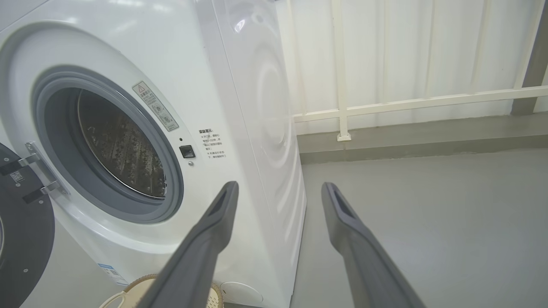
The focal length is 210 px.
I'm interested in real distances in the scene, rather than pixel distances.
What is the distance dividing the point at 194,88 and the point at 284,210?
0.362m

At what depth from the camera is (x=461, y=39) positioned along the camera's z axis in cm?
87.4

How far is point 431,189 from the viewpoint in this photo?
0.815m

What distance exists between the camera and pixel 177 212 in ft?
1.445

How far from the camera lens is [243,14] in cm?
34.3

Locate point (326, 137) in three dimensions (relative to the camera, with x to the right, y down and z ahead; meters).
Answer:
(0.318, -0.205, 1.259)

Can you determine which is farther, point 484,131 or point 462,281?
point 484,131

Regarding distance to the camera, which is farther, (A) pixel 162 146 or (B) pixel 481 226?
(B) pixel 481 226

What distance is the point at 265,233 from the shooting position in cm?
39.3

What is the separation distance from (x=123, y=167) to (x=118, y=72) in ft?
1.341

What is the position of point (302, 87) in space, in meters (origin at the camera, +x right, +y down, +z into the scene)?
(0.157, -0.456, 1.143)

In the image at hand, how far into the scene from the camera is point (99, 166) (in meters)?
0.533

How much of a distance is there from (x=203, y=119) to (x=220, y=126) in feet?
0.082

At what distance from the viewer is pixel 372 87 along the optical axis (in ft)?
3.517

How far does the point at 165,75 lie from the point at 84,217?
492 millimetres

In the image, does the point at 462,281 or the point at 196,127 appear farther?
the point at 462,281

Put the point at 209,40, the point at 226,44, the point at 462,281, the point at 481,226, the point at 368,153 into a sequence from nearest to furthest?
the point at 209,40
the point at 226,44
the point at 462,281
the point at 481,226
the point at 368,153

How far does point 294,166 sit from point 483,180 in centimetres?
76.7

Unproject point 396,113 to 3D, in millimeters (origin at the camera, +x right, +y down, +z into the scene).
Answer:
(680, -320, 1152)

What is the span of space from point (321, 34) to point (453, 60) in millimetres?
614

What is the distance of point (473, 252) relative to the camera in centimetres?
56.2

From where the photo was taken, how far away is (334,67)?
1062 mm

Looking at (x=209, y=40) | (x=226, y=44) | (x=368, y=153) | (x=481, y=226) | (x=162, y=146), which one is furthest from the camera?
(x=368, y=153)
